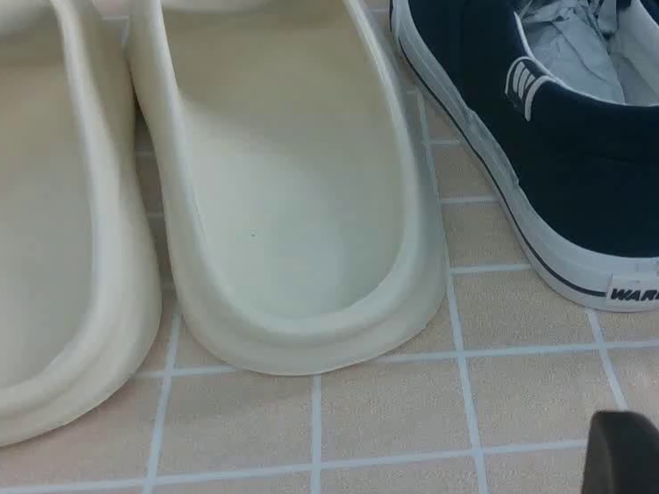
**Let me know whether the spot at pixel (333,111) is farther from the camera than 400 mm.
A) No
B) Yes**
A

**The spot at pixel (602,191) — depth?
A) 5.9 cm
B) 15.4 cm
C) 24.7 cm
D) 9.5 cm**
C

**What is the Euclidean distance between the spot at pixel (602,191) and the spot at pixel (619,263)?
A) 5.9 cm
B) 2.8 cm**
B

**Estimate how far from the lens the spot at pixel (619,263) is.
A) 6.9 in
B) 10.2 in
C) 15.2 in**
B

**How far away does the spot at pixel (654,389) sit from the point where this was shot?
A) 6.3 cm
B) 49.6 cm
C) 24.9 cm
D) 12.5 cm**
C

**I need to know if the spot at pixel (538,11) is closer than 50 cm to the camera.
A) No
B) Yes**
B

